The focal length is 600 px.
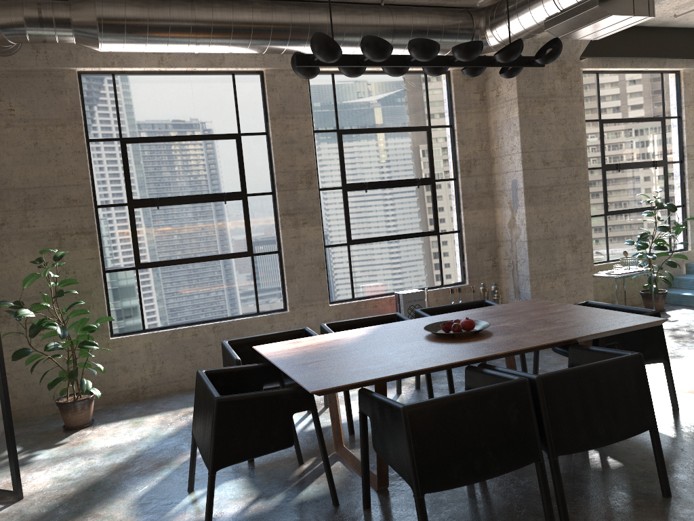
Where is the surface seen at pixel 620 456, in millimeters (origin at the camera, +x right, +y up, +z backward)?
(1651, -1185, -3630)

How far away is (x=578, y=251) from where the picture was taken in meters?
7.09

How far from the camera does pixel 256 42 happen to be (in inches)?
217

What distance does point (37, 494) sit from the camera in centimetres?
387

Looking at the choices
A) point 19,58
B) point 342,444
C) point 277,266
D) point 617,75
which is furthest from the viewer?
point 617,75

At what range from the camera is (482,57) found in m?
3.99

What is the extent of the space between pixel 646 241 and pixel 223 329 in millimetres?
5910

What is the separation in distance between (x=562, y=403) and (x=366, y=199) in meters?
4.13

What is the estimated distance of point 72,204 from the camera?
18.3ft

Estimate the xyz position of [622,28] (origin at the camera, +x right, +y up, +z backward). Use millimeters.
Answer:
(2500, 2107, -5454)

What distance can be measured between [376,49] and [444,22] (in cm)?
306

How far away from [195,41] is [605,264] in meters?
5.82

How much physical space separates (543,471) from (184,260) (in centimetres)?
420

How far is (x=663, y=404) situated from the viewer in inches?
174

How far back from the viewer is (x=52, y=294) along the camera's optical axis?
5.07m

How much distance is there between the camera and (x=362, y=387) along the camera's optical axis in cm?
314

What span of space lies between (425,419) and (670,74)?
25.5 ft

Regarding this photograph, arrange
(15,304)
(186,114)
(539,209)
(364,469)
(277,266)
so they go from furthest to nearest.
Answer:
(539,209) → (277,266) → (186,114) → (15,304) → (364,469)

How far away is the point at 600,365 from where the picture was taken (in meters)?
3.08

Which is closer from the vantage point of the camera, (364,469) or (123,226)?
(364,469)

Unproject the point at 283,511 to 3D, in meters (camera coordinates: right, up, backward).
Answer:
(-0.35, -1.39, -3.35)

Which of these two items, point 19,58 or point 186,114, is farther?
point 186,114

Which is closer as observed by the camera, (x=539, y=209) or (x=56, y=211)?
(x=56, y=211)
